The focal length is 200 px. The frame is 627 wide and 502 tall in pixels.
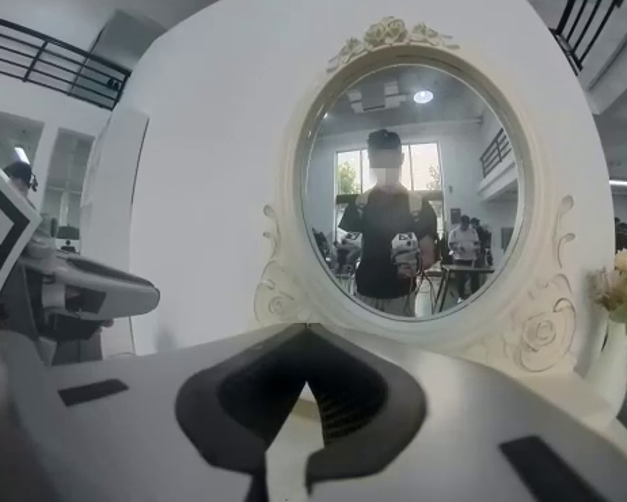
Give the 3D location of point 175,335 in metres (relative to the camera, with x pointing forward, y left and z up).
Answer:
(0.741, 0.565, -0.367)

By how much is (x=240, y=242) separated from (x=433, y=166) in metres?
0.480

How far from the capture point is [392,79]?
1.144ft

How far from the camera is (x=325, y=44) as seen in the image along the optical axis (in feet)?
1.240

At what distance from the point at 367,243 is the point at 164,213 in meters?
0.836

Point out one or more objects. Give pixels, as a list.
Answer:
- mirror [410, 189]

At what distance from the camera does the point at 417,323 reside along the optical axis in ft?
1.128

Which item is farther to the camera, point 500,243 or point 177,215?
point 177,215

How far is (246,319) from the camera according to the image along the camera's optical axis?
1.752 ft

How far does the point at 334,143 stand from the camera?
416 mm

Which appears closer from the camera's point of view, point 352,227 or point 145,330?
point 352,227

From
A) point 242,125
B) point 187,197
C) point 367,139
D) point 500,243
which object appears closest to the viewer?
point 500,243

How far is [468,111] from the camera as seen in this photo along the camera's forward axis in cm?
29.4

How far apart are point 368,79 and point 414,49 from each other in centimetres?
12.7

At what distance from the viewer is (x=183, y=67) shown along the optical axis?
0.776m

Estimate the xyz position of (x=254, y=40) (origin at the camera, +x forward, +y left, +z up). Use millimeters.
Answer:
(504, 222, 771)

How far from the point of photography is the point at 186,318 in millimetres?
685

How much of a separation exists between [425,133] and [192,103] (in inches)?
36.79
